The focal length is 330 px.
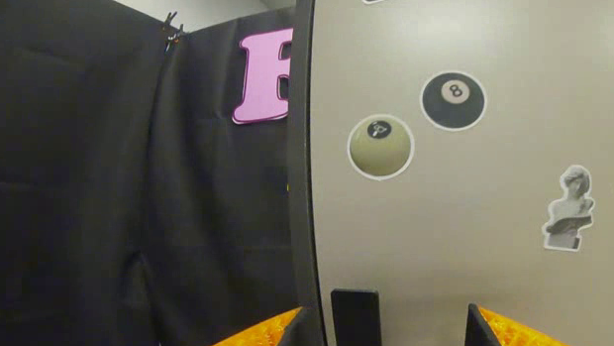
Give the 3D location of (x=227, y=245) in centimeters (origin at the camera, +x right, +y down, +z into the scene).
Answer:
(-22.1, 21.3, 81.6)

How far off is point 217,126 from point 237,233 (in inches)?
13.75

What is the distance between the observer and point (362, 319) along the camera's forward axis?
0.200 metres

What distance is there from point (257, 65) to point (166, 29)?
559 millimetres

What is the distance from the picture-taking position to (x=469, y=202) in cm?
18.2

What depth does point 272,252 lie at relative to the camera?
75.5 centimetres

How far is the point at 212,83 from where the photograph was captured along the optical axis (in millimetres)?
981

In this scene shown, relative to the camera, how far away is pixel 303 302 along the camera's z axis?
0.220 meters

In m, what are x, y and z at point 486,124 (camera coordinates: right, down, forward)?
(0.116, -0.038, 0.181)

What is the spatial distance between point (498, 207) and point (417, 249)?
0.205 ft

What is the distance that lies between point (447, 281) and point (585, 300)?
10.8cm

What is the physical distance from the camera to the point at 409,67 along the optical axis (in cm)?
20.7

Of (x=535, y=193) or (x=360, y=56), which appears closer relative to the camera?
(x=535, y=193)

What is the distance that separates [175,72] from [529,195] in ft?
3.778

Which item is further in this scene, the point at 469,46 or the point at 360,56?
the point at 360,56

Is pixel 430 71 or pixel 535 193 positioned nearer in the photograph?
pixel 535 193

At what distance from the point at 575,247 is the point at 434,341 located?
0.412 ft

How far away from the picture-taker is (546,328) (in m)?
0.149

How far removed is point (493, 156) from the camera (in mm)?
178

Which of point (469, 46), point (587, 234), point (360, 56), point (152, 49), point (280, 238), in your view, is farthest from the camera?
point (152, 49)

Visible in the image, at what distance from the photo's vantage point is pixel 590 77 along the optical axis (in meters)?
0.149

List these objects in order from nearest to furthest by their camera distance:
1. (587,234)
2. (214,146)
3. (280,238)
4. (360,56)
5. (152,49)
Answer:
(587,234), (360,56), (280,238), (214,146), (152,49)

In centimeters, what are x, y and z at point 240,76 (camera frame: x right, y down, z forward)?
(-22.0, -33.2, 93.7)
